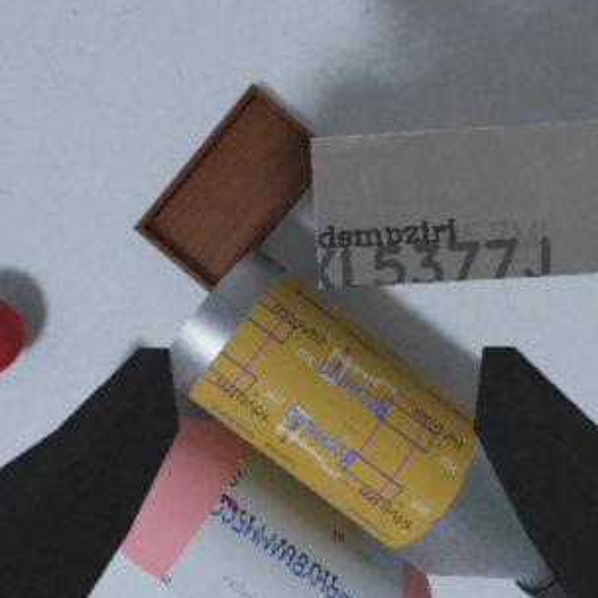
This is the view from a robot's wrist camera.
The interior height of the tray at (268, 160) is 0.8 cm.
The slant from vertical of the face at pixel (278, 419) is 74 degrees.
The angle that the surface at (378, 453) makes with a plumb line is 84 degrees.
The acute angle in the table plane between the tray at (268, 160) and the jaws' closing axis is 49 degrees.
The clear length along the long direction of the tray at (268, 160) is 8.2 cm.
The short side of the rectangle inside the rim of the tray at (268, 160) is 4.4 cm.
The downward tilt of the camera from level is 83 degrees.
